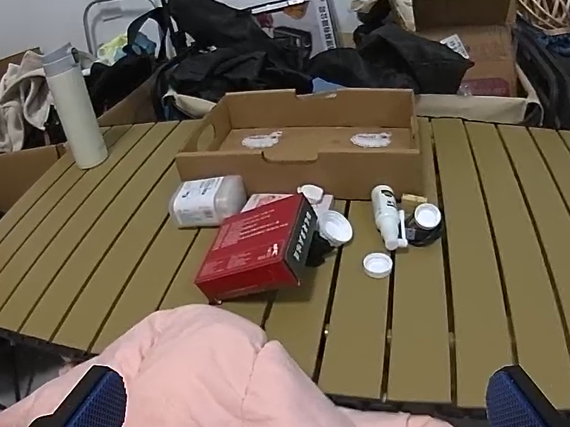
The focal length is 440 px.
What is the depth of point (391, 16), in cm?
86.2
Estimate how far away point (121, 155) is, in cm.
71.8
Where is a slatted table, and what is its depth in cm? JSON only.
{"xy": [562, 271], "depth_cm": 41.2}
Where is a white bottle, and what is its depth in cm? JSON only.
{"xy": [387, 214], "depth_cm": 47.1}
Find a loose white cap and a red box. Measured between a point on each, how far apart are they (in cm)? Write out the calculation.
Loose white cap: at (376, 264), depth ~ 44.2 cm
Red box: at (262, 249), depth ~ 39.4 cm
Offset across the image ~ 11.3 cm
Depth offset = 44.2 - 39.4 = 4.8 cm
Straight-line distance = sqrt(offset across the image**2 + depth offset**2) = sqrt(11.3**2 + 4.8**2) = 12.3 cm
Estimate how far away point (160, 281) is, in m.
0.46
